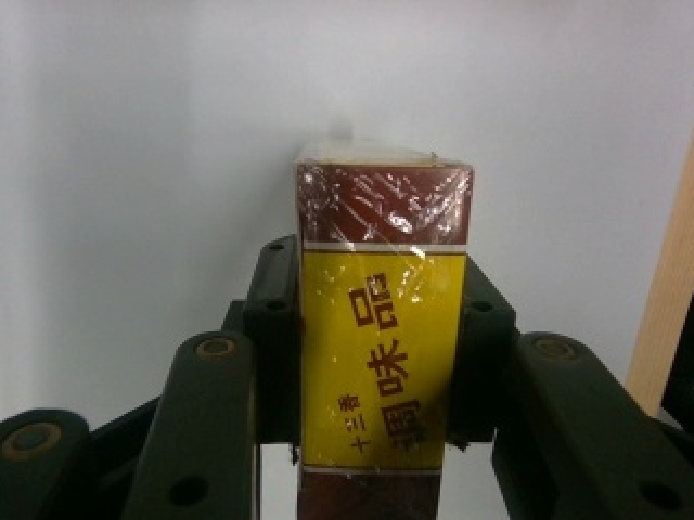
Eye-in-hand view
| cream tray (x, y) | cream tray not visible |
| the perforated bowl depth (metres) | no perforated bowl visible |
| the spot at pixel <100, 317> ↔ the spot at pixel <601, 122> distance (metres) | 0.233 |
| pixel of the box | <384, 326> |
